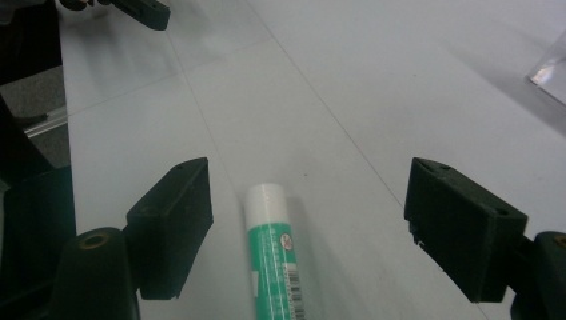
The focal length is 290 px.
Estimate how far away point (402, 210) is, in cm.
18.3
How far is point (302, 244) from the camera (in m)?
0.177
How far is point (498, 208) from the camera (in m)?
0.067
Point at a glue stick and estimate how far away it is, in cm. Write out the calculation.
Pixel: (271, 251)
Edge pixels: (249, 255), (293, 250)
Apparent size = sqrt((293 - 249)^2 + (255 - 250)^2) = 44 px
Physical size ≈ 2.3 cm
Distance from the camera = focal length * physical size / apparent size = 290 * 2.3 / 44 = 15.2 cm
